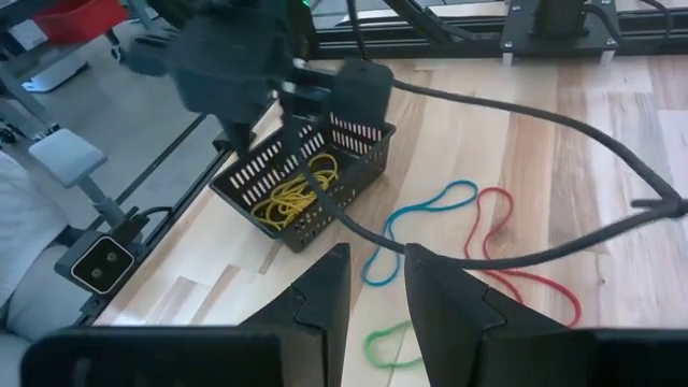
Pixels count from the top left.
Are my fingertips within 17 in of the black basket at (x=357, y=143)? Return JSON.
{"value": true}
